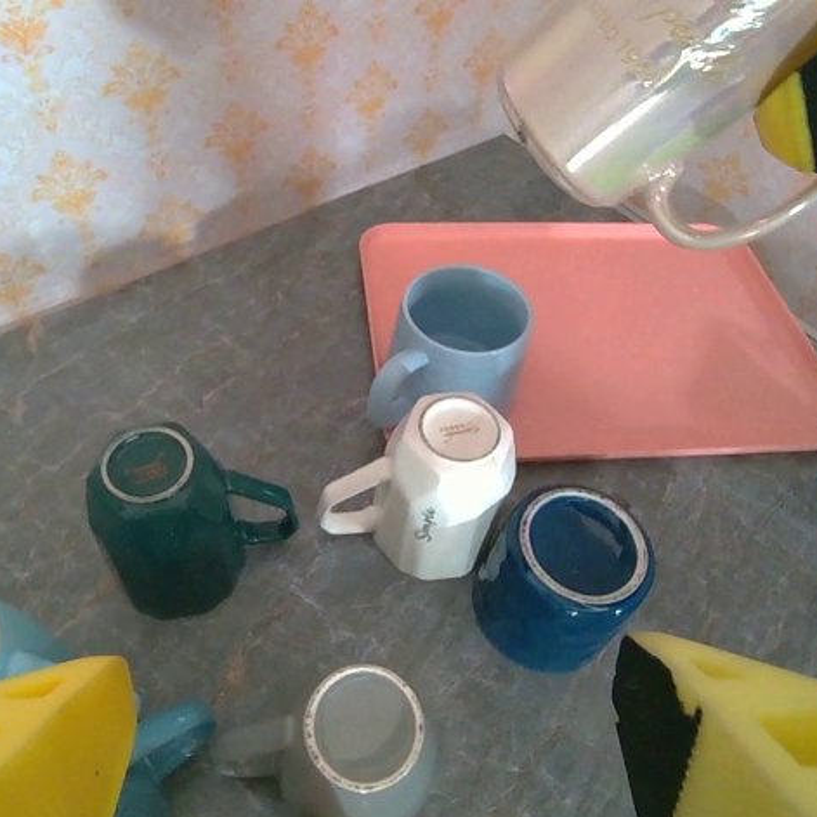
In a straight line, how far is the upside-down green mug located at (163, 510) from the fingertips?
(a) 26.8 centimetres (b) 45.2 centimetres (c) 76.1 centimetres (d) 15.9 centimetres
a
